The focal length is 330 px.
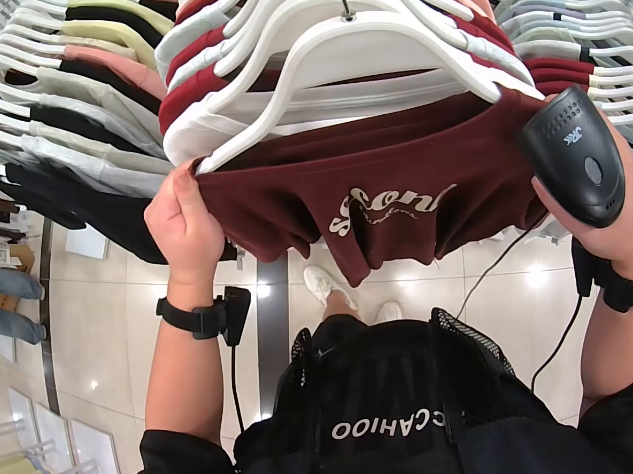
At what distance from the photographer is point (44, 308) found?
1.527 meters

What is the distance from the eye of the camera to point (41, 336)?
1.402 m

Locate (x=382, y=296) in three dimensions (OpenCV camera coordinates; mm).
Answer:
(271, 244, 1314)

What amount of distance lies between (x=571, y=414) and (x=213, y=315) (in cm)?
46.0

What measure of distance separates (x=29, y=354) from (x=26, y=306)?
0.332 meters

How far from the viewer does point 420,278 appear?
4.422 ft

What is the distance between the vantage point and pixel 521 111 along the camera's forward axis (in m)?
0.177

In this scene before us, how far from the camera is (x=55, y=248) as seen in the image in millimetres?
1567

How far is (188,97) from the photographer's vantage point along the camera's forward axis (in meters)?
0.244

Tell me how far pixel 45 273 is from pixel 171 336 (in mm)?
2004

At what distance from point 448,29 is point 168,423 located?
46.2 centimetres

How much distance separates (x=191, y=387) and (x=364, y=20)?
14.34 inches

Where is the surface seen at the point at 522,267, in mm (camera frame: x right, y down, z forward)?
(943, 136, 1287)

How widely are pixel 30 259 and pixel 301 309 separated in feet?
6.023

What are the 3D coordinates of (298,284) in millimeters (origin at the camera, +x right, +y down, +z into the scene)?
(-76, 203, 1403)

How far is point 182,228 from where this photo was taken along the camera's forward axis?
0.935 ft

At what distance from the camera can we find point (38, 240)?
1601 mm

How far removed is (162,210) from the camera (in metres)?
0.277
